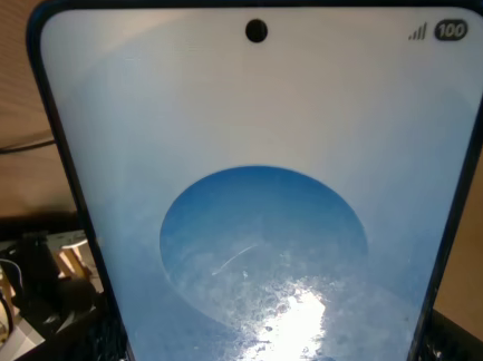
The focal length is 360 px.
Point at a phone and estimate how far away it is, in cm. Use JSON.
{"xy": [269, 120], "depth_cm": 6.4}
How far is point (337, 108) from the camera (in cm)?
6.2
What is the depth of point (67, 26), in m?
0.057
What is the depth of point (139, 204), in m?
0.072
